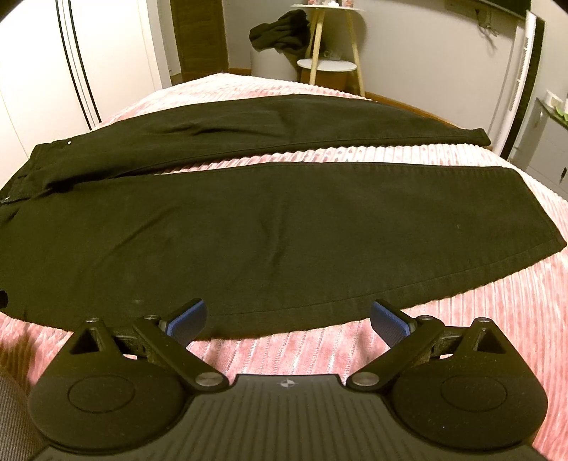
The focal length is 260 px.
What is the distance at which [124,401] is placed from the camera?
1.64 inches

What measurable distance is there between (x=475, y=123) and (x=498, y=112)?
19.3cm

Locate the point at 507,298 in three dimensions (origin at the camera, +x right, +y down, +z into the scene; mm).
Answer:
(203, 54, 179)

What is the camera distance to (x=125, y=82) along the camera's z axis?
0.987m

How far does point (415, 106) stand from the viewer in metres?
1.461

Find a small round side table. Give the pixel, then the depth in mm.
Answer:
[328, 67], 1379 mm

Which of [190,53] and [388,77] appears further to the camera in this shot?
[190,53]

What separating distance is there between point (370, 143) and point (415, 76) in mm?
1537

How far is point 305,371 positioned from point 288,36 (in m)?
1.843

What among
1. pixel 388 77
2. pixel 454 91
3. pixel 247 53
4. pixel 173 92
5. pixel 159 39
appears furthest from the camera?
pixel 247 53

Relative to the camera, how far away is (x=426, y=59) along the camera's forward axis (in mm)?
1188

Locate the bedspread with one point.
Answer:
(496, 319)

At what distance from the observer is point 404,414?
0.139ft

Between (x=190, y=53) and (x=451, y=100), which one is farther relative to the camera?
(x=190, y=53)

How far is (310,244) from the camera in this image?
20.0 cm

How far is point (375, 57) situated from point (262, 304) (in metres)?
1.850

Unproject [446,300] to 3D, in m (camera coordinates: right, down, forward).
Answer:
(0.123, 0.047, 0.177)

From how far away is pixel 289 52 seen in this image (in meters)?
1.426

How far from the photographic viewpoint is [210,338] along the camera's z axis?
0.563ft
